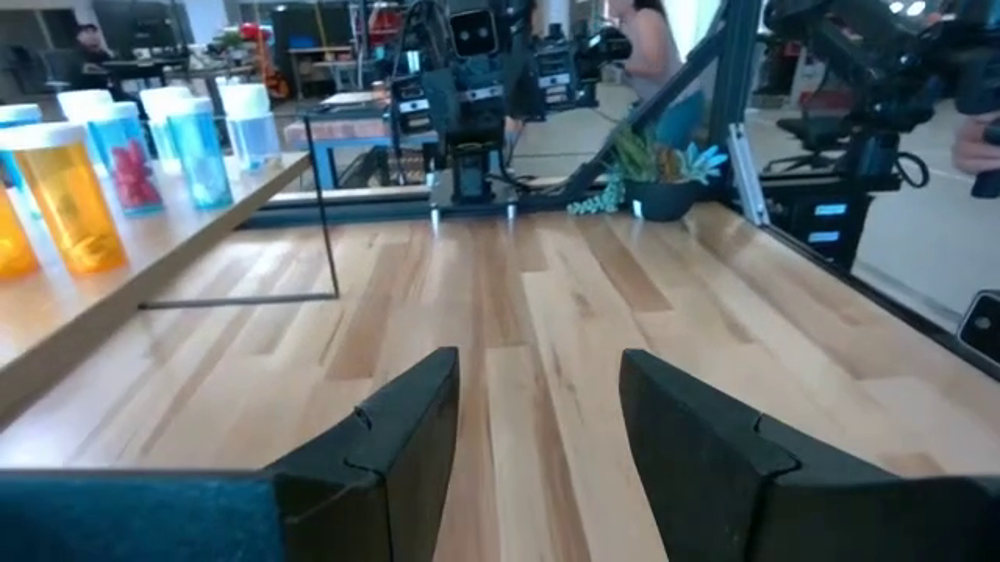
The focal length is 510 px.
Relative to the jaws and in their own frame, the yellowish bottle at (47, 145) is 193 mm to the left, 39 mm up and 110 mm forward.
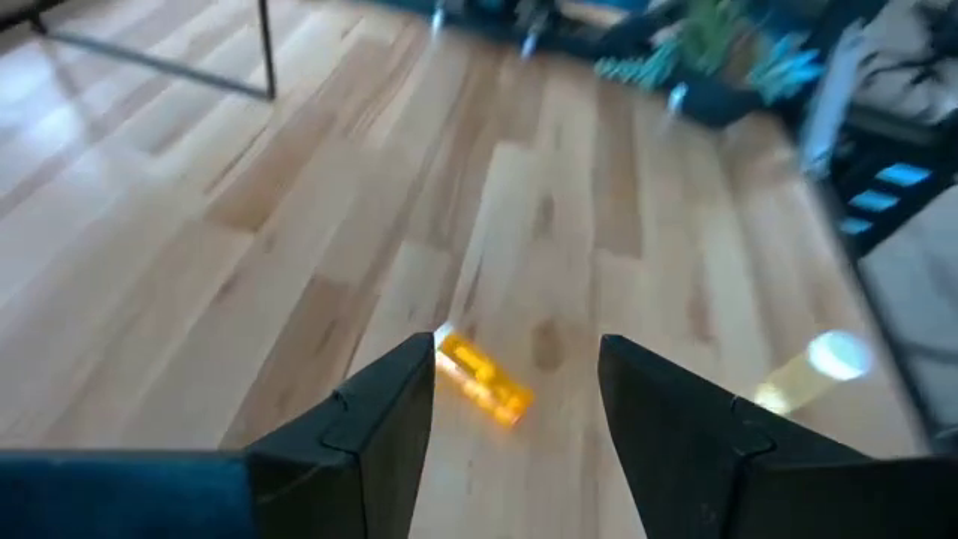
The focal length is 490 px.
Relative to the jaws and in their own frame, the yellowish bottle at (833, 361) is 179 mm to the right, 78 mm down and 132 mm forward.
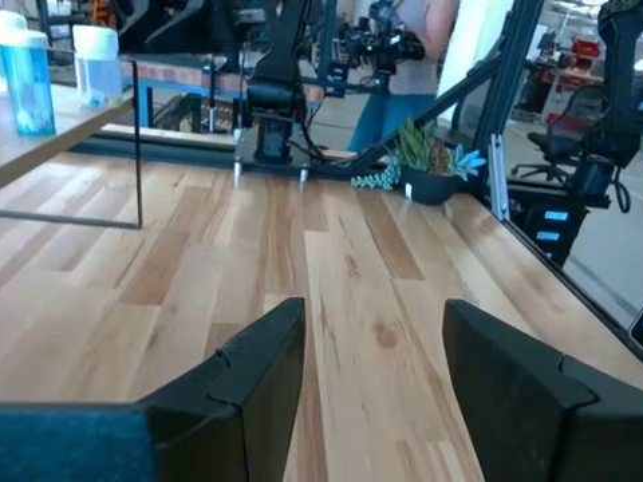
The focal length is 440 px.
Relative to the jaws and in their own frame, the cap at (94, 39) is 224 mm to the left, 95 mm up and 307 mm forward.
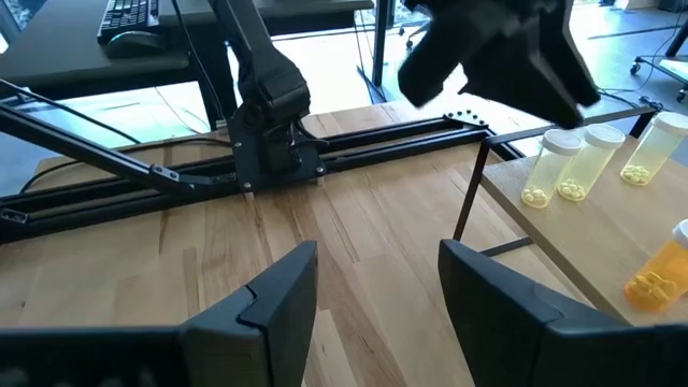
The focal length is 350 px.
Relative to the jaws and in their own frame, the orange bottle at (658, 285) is 179 mm to the right, 72 mm down and 84 mm forward.
